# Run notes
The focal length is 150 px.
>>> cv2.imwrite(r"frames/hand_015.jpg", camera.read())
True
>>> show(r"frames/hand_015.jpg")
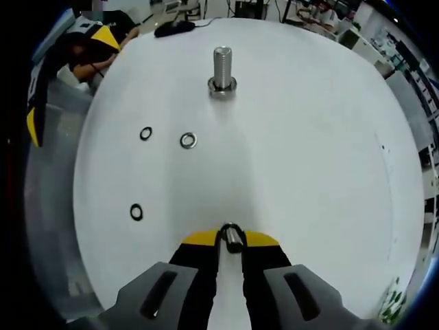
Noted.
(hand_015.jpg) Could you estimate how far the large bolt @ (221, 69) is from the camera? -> In camera coordinates, the large bolt @ (221, 69) has a depth of 12.6cm.
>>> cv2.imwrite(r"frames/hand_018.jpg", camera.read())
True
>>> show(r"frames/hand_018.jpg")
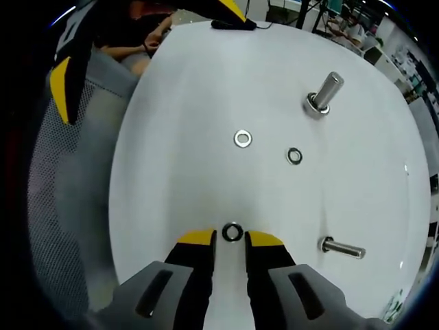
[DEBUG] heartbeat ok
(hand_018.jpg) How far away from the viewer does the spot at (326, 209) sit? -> The camera sees the spot at (326, 209) at a depth of 12.5cm.
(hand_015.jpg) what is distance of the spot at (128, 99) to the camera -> The spot at (128, 99) appears at a camera distance of 17.2cm.
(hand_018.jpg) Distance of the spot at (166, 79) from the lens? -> The spot at (166, 79) appears at a camera distance of 17.8cm.
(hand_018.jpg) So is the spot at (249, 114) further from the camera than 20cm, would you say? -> no
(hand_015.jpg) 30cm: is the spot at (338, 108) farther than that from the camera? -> no
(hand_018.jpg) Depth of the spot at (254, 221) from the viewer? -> The spot at (254, 221) sits 12.6cm from the camera.
